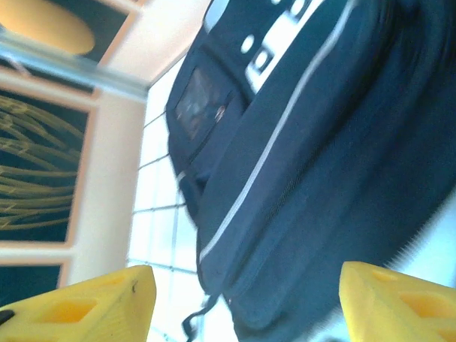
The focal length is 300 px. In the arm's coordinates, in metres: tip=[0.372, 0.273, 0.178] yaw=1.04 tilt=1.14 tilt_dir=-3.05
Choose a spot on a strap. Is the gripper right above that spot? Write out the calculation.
Strap: pixel (191, 331)
Going straight down, the gripper lands at: (450, 276)
Error right in the picture ~ -0.319 m
Error up in the picture ~ -0.063 m
Picture right, in the arm's axes = (cos(yaw), sin(yaw)) = (cos(1.04), sin(1.04)) = (0.506, 0.862)
Picture up, in the arm's axes = (-sin(yaw), cos(yaw)) = (-0.862, 0.506)
Move = error right * picture right + error up * picture up = -0.319 * (0.506, 0.862) + (-0.063) * (-0.862, 0.506) = (-0.107, -0.307) m
Goal = tip + move = (0.372, 0.273) + (-0.107, -0.307) = (0.265, -0.034) m
Distance to move = sqrt((-0.107)**2 + (-0.307)**2) = 0.325 m
Lined up (within 0.02 m)? 0.325 >= 0.02, so no
